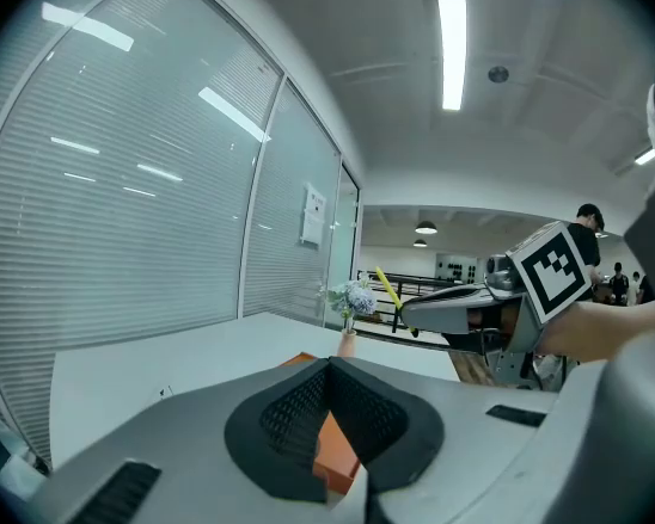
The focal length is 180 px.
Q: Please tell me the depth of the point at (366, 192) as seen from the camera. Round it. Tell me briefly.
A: 3.1m.
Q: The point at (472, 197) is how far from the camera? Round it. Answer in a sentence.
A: That's 2.4m.
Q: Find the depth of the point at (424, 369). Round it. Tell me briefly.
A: Depth: 0.5m.
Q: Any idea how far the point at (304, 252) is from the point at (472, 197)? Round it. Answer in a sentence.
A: It comes to 2.9m.
